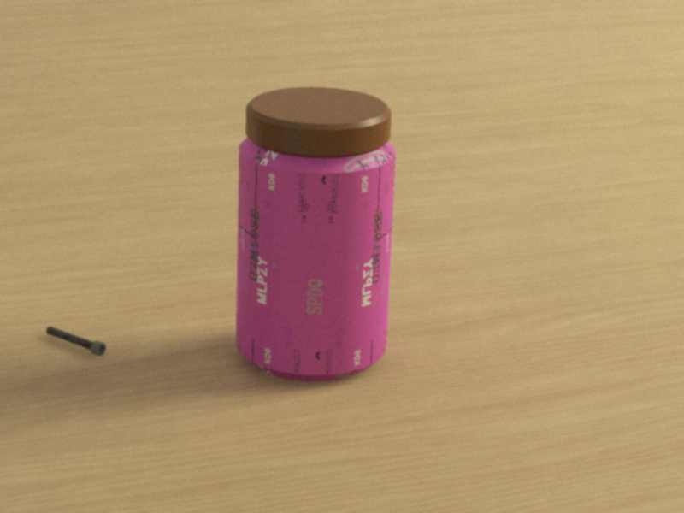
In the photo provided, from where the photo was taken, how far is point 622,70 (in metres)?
1.324

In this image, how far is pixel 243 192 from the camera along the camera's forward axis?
0.764 metres

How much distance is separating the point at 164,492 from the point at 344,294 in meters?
0.131

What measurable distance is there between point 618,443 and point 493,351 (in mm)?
102

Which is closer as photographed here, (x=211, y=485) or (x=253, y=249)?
(x=211, y=485)

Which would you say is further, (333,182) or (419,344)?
(419,344)

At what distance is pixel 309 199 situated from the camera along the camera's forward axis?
0.743 meters

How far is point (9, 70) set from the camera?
1260mm

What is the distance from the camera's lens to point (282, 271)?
2.483 ft

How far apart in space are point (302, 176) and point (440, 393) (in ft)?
0.379

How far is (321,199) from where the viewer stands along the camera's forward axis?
2.437ft

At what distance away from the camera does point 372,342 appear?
30.71 inches

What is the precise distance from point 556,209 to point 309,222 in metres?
0.300

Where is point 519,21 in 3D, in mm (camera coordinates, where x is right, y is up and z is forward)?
(147, 195, 1467)

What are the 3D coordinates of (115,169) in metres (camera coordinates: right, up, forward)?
(-0.135, 0.052, 1.053)

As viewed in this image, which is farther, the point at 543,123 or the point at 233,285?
the point at 543,123

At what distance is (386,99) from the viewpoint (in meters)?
1.223
